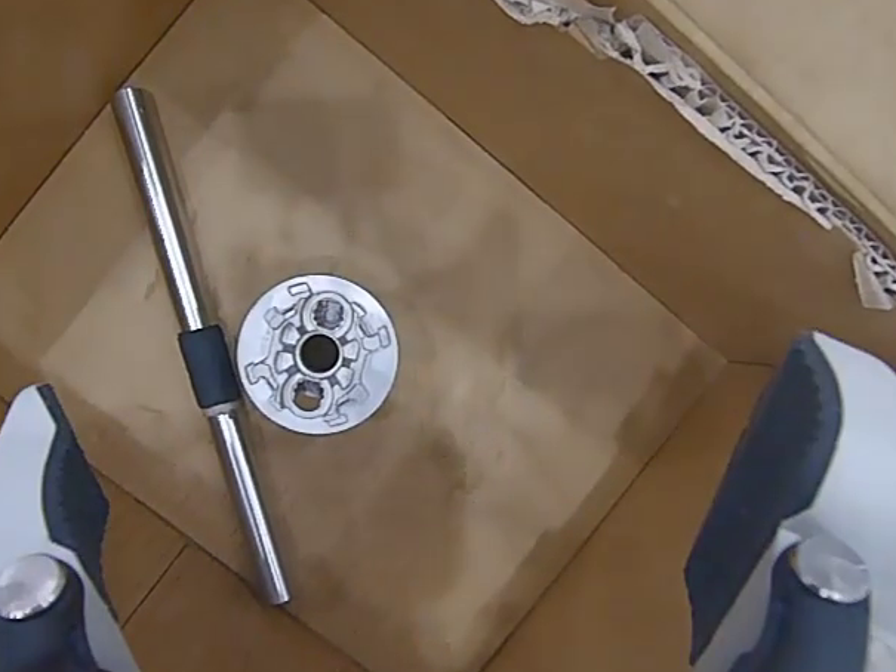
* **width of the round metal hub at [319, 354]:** 6.0 centimeters
